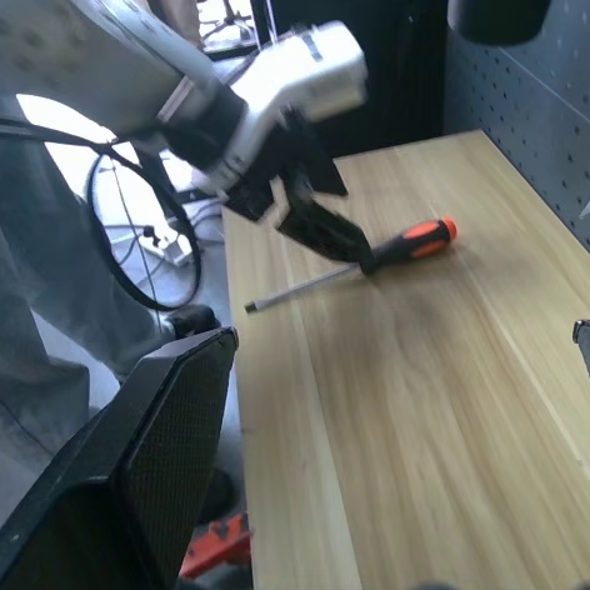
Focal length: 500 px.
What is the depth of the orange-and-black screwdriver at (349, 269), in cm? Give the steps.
Real size ≈ 18.0 cm
Opposite edges: (246, 310), (455, 227)
Size in the image = √((455 − 246)² + (310 − 227)²) = 225 px
Distance from the camera = focal length × real size ÷ size in the image = 500 × 18.0 ÷ 225 = 40.0 cm
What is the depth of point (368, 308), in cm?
37.8
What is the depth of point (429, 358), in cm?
33.9
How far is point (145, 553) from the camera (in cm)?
6.5
